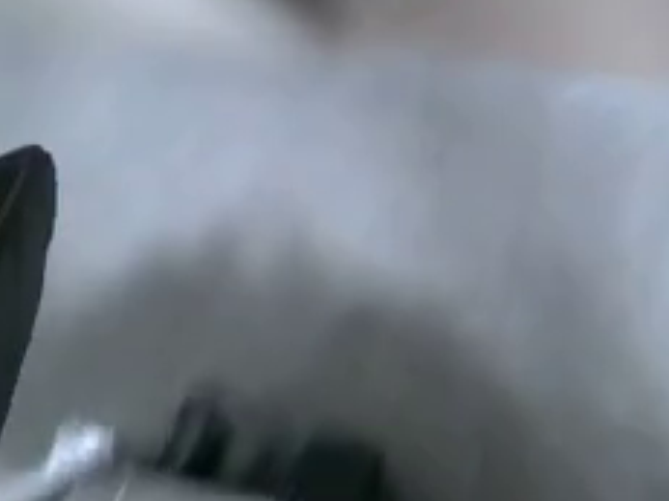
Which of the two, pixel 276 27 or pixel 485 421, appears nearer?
pixel 276 27

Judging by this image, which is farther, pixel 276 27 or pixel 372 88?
pixel 372 88

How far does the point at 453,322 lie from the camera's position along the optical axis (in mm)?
763

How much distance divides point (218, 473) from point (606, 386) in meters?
0.319

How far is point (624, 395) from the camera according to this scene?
0.726 m

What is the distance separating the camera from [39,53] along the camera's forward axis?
85.1cm

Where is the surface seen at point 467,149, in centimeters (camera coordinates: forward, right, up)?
(75.6, 10.7, 8.2)

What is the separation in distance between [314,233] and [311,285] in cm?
4.4

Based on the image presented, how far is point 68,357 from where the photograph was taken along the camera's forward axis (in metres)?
0.858

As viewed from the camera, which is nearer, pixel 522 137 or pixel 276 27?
pixel 276 27

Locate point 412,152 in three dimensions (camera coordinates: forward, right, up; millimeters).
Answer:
(769, 64, 81)

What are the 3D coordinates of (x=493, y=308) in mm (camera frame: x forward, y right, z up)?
(754, 127, -45)

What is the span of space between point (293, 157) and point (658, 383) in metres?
0.341

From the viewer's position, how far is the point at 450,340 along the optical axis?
0.764 m

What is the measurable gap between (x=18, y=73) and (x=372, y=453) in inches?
18.13

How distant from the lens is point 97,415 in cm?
85.4

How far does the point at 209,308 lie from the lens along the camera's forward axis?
2.686 feet

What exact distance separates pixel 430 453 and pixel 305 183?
0.795 feet

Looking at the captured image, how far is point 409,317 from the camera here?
77.2cm

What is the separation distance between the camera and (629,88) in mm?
727

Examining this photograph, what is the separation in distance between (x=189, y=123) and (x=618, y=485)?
457mm
